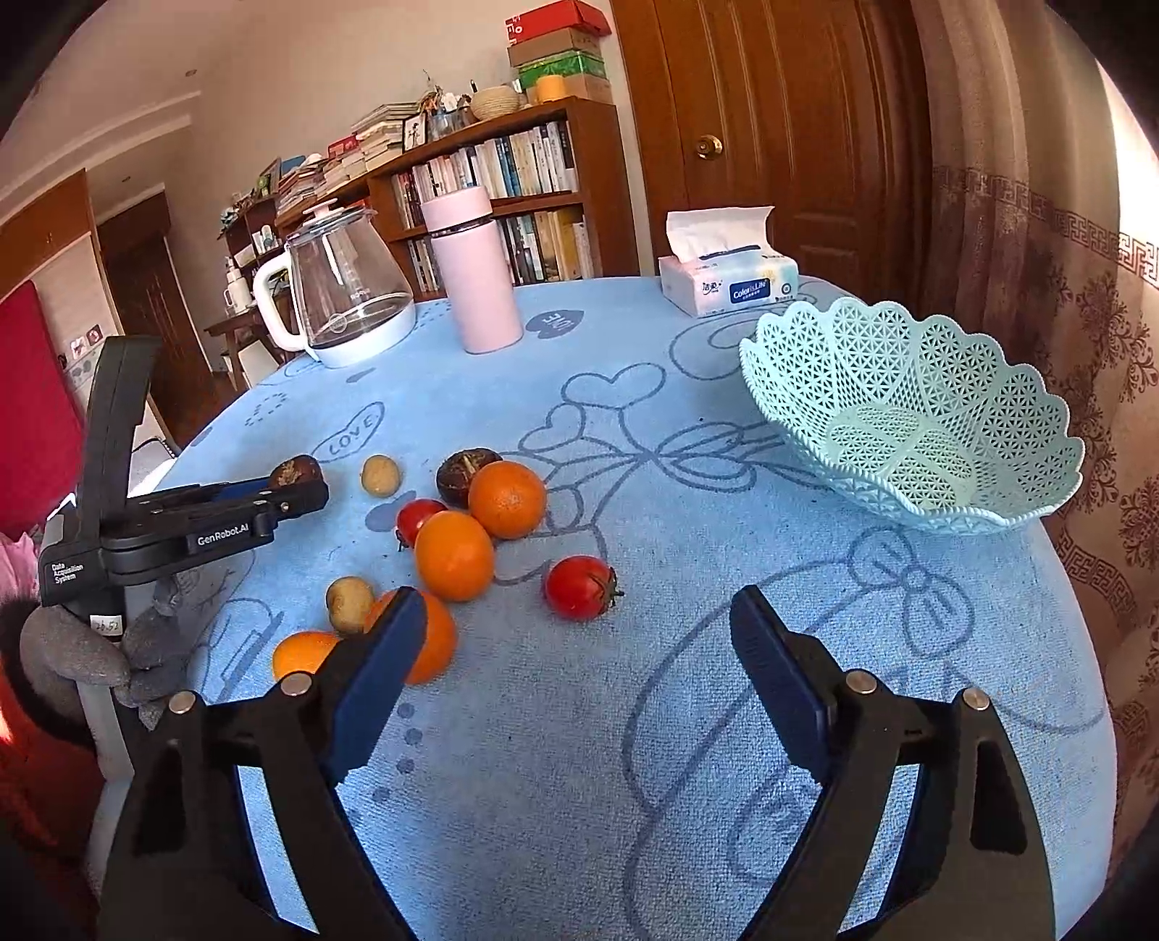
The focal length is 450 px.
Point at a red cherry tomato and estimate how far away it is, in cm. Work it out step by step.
Location: (581, 583)
Edges: (548, 604), (613, 571)
Size in pixels = √((613 − 548)² + (604 − 571)²) = 73 px
Actual size ≈ 3.0 cm
Depth = focal length × actual size ÷ size in pixels = 450 × 3.0 ÷ 73 = 18.5 cm
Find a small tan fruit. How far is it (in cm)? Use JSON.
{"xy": [352, 596], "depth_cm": 18.4}
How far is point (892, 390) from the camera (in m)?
0.252
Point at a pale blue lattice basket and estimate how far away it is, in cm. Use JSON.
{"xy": [911, 416], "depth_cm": 23.5}
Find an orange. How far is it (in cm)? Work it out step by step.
Location: (508, 498)
Edges: (478, 470), (535, 526)
Size in pixels = √((535 − 478)² + (526 − 470)²) = 80 px
Actual size ≈ 3.9 cm
Depth = focal length × actual size ÷ size in pixels = 450 × 3.9 ÷ 80 = 21.9 cm
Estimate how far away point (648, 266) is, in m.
1.224
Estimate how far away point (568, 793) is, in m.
0.123
